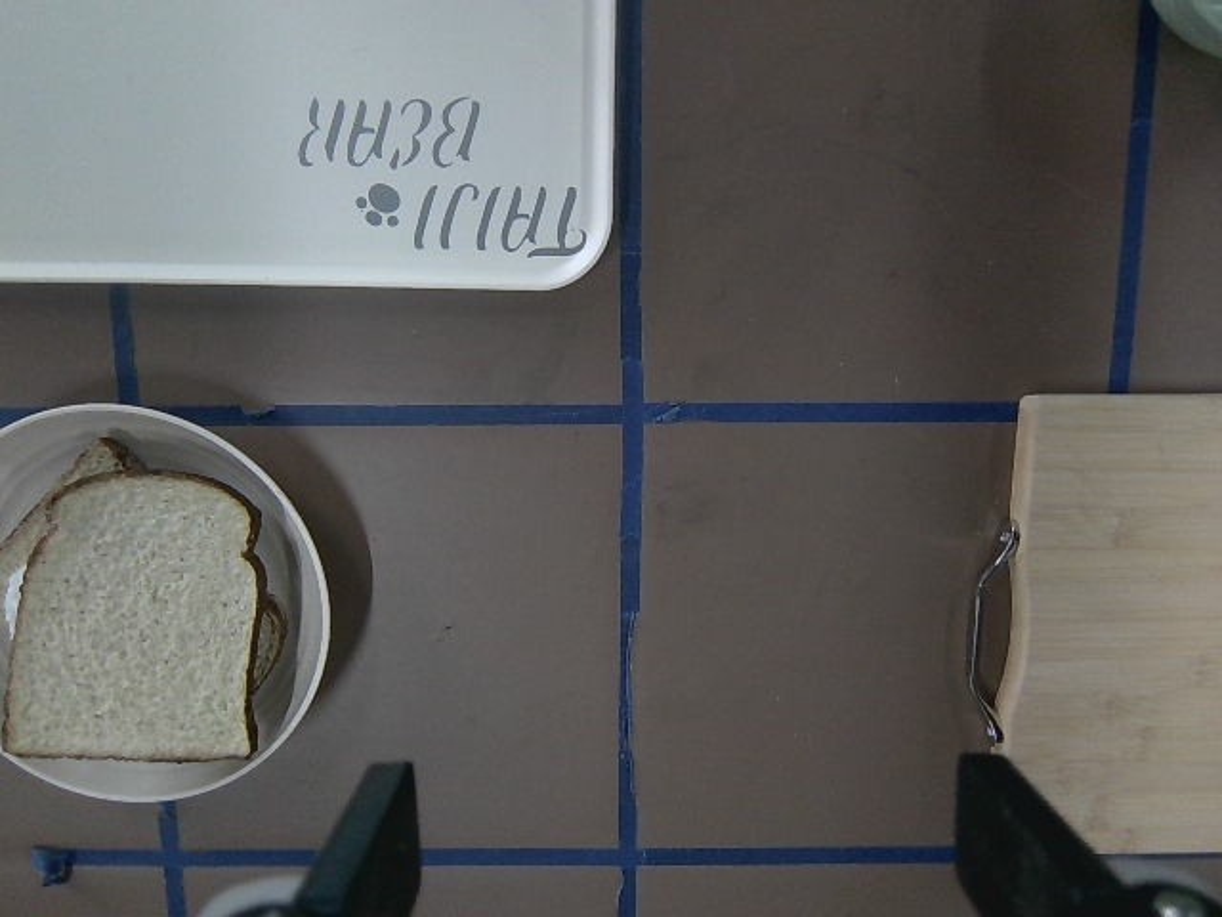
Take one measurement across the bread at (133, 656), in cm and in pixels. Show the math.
Real size ~ 13.3 cm
Endpoints: (127, 758), (145, 472)
Size in the image = sqrt((145 - 127)**2 + (758 - 472)**2) = 287 px
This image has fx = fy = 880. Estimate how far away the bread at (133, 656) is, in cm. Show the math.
Distance from the camera = focal length * real size / size in the image = 880 * 13.3 / 287 = 40.8 cm
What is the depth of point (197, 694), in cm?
41.2
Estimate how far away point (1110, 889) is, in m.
0.109
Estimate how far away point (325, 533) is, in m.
0.440
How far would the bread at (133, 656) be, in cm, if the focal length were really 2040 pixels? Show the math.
Distance from the camera = focal length * real size / size in the image = 2040 * 13.3 / 287 = 94.5 cm
